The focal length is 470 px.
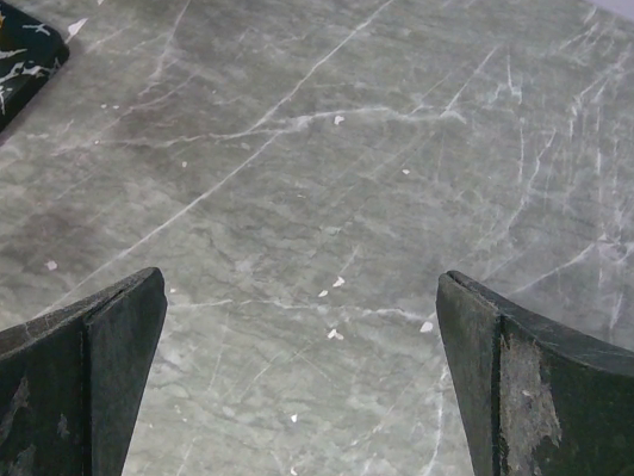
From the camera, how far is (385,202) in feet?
1.310

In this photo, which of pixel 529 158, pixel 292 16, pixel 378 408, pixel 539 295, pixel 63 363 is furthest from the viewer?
pixel 292 16

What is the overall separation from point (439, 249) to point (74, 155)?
31.8 centimetres

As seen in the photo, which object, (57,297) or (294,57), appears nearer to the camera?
(57,297)

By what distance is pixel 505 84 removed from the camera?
440 millimetres

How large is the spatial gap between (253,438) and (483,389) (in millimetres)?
269

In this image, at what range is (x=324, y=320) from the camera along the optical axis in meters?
0.369

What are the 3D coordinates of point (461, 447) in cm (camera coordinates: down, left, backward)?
(15.5, -10.7, -34.9)

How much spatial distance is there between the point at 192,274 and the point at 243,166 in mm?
101

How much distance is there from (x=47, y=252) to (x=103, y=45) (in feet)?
0.648

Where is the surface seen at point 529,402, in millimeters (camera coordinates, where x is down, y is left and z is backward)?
(31, -40, -89)

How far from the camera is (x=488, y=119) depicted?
0.428 meters

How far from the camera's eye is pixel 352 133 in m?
0.416

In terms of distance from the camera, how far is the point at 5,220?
37.6cm

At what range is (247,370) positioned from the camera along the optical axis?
1.165 feet

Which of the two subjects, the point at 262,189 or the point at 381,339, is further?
the point at 262,189

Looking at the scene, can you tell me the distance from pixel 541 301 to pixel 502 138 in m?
0.148

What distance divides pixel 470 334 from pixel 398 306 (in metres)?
0.258

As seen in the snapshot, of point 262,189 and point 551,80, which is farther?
point 551,80

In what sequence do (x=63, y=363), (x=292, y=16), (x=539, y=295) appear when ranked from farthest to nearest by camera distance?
1. (x=292, y=16)
2. (x=539, y=295)
3. (x=63, y=363)

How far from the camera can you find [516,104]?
0.434 meters

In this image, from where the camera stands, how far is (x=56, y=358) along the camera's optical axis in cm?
8.6

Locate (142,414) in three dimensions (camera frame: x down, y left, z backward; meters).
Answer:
(0.128, 0.126, -0.342)
